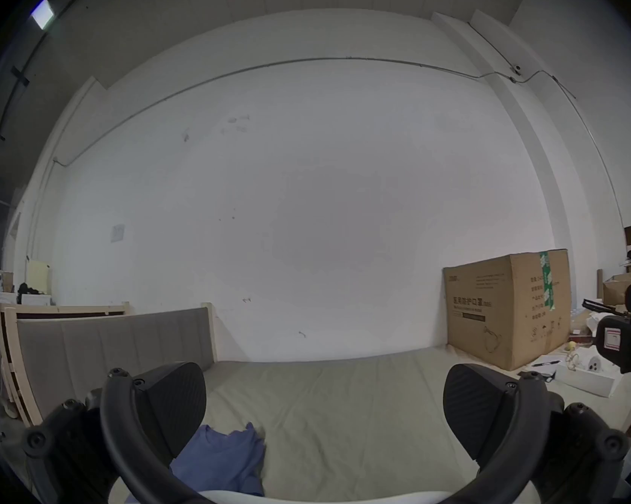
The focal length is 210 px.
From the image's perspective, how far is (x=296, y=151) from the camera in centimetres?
143.2

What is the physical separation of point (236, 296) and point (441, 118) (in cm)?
213.8

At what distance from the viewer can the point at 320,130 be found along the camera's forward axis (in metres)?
1.45

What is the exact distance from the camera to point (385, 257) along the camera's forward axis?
4.142 feet

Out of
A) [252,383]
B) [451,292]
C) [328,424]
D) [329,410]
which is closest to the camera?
[328,424]

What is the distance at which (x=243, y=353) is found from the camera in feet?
3.99

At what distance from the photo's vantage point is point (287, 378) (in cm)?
91.3

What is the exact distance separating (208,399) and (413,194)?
160.7cm

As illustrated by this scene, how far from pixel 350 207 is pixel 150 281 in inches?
62.61

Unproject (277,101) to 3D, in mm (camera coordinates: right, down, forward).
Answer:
(-342, -1309, 1547)

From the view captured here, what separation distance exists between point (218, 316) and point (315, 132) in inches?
57.93

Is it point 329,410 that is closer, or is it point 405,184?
point 329,410

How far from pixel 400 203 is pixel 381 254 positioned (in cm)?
37.2

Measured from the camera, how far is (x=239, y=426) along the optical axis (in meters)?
0.49

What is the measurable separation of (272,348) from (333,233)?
0.81 metres

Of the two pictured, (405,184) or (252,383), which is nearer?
(252,383)

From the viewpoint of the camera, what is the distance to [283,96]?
155.5cm

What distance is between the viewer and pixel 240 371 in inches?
39.49

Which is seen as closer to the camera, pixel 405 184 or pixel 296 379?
pixel 296 379

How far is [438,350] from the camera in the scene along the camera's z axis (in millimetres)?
1025

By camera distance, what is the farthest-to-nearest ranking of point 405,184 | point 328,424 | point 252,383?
point 405,184
point 252,383
point 328,424

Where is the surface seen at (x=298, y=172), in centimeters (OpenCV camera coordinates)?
(-11.9, -54.5, 139.9)

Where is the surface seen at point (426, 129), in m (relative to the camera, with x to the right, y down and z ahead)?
(0.874, -1.000, 1.393)
